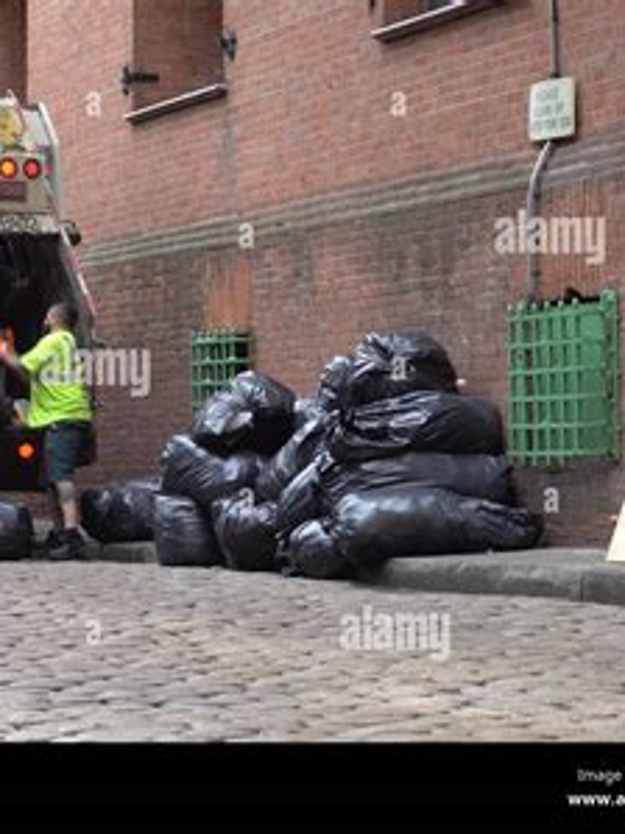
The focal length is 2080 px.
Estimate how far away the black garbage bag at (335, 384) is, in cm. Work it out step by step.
Endpoints: (339, 354), (326, 409)
Actual size ≈ 31.7 cm
Size in pixels = √((339 - 326)² + (409 - 354)²) = 57 px
Distance = focal length × actual size / size in pixels = 2080 × 31.7 / 57 = 1156.8 cm
